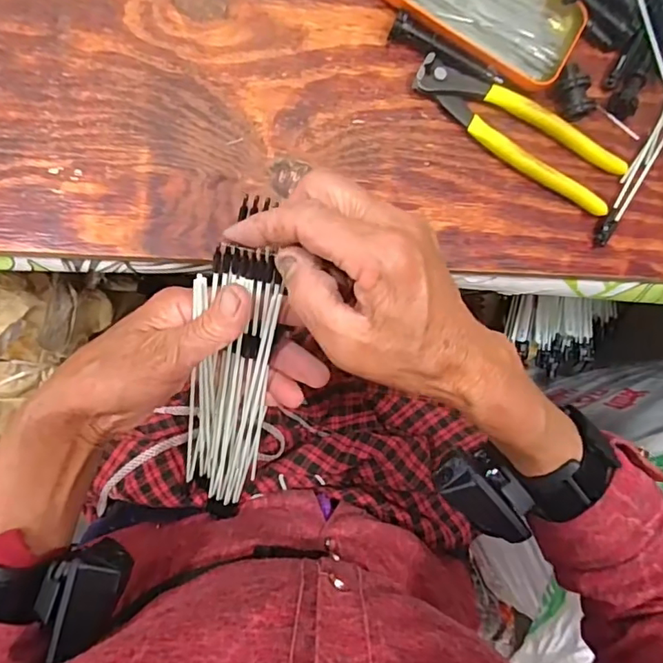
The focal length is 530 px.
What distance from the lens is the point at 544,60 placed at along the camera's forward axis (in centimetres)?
39.0

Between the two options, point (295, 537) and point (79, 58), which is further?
point (295, 537)

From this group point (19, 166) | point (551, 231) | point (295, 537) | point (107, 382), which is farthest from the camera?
point (295, 537)

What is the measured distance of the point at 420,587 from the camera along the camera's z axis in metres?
0.444

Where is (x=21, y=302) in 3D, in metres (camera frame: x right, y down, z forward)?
(-0.318, -0.029, 0.545)

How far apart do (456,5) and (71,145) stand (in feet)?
0.931

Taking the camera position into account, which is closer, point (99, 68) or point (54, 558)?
point (54, 558)

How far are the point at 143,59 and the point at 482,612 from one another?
1.092 meters

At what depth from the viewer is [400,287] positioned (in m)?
0.242

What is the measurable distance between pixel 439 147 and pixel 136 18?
0.224 m

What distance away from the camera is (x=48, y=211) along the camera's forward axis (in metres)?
0.338

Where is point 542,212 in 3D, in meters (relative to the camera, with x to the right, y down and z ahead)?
(0.153, -0.086, 0.386)

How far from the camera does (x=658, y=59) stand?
0.389 meters

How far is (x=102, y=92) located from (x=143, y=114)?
0.097 feet

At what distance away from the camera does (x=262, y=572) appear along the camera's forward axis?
30.9 centimetres

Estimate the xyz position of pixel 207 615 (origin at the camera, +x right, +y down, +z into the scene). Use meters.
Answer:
(-0.058, 0.132, 0.249)

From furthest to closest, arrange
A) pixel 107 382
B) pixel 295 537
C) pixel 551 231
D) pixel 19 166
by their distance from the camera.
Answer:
1. pixel 295 537
2. pixel 551 231
3. pixel 19 166
4. pixel 107 382

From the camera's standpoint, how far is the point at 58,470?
0.305 meters

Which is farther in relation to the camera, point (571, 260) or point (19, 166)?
point (571, 260)

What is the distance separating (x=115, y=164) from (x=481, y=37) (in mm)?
270

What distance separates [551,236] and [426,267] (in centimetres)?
18.0

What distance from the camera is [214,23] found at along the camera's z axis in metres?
0.365

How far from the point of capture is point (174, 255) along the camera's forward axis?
1.135 feet
